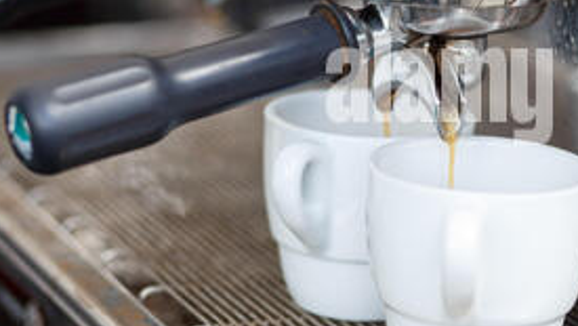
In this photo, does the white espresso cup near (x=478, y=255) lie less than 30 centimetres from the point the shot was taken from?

Nope.

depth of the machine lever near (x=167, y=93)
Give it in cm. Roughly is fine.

69 centimetres.

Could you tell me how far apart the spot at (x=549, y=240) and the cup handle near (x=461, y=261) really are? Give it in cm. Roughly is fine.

3 centimetres.

